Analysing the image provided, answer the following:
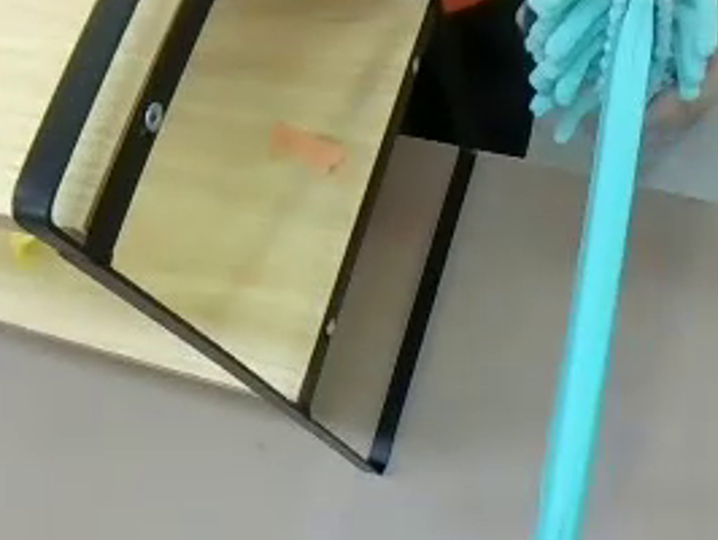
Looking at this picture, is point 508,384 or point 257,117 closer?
point 257,117

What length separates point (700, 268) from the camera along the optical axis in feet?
1.73

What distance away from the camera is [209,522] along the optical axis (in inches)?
22.18

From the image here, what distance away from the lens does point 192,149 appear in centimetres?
45.3

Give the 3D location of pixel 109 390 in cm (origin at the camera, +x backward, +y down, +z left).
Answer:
(-61.2, 7.5, 16.0)

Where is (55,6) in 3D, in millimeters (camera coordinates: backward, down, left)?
(-260, -74, 84)

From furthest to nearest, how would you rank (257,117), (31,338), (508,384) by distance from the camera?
(31,338)
(508,384)
(257,117)

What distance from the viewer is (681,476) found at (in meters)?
0.49

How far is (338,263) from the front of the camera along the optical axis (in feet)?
1.35

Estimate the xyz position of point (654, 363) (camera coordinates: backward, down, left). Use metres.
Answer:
(-0.518, 0.049, -0.160)

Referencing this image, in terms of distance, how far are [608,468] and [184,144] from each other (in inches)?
10.81

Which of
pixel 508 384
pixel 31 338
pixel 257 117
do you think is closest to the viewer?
pixel 257 117

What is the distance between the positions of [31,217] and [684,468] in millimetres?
385

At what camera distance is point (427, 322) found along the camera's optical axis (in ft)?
1.86

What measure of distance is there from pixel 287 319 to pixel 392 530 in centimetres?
17.8

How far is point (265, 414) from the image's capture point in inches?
22.67

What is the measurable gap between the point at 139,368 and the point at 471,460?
221 millimetres

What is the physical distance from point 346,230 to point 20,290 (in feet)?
0.55

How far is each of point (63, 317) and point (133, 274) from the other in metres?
0.04

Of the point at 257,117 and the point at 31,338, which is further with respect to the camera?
the point at 31,338

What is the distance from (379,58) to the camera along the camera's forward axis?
1.447 ft

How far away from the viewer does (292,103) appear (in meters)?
0.45
